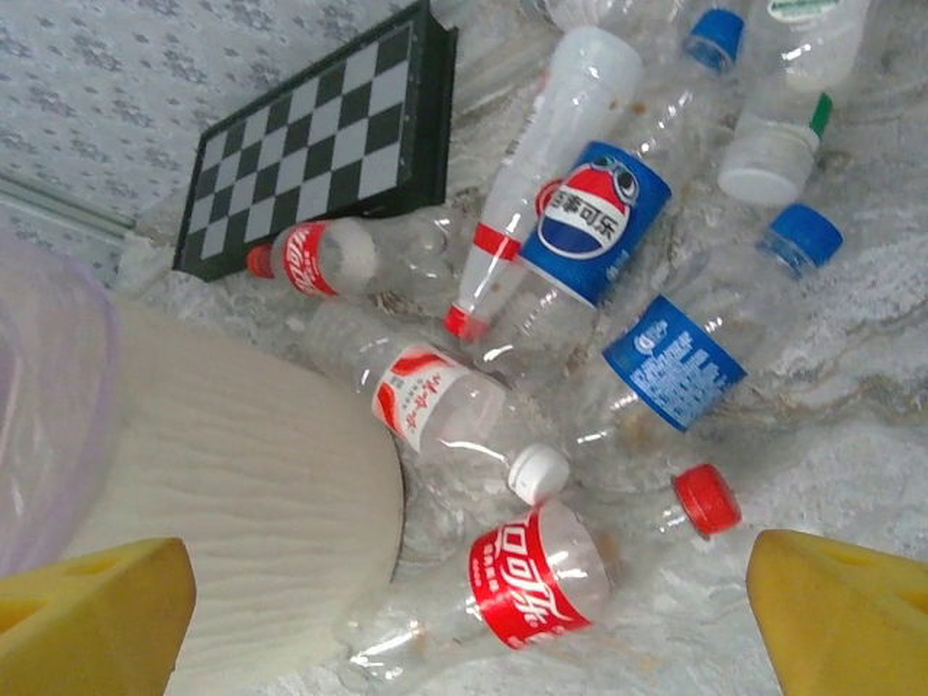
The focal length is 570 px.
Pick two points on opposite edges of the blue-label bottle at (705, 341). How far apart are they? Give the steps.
True size ≈ 18.1 cm
Endpoints: (576, 471), (827, 219)
Size in pixels = √((827 − 576)² + (471 − 219)²) = 356 px
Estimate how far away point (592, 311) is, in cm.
35.4
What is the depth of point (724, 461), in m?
0.288
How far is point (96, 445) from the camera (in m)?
0.228
